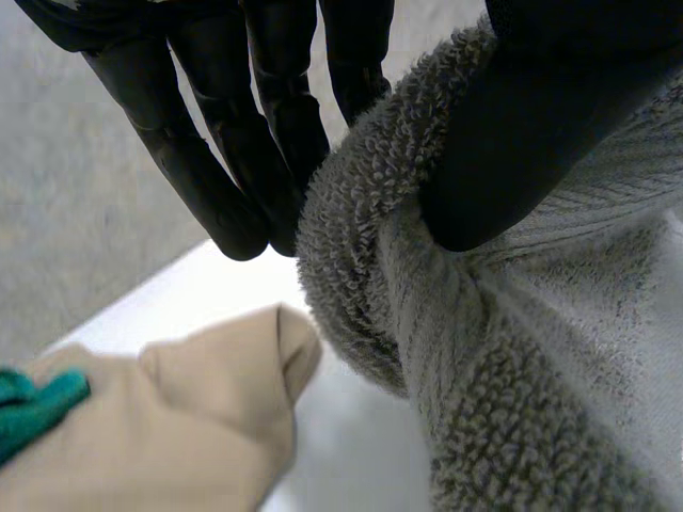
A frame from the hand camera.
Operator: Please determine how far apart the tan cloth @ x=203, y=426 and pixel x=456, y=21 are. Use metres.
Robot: It's about 0.790 m.
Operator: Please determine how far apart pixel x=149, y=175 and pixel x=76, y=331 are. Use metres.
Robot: It's about 0.241 m.
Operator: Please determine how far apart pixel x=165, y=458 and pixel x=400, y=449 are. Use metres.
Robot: It's about 0.122 m.
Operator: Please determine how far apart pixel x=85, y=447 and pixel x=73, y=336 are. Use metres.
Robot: It's about 0.400 m.
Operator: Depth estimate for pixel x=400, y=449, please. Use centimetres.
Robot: Looks like 20.6 cm.
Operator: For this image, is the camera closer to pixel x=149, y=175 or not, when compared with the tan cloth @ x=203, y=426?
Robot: No.
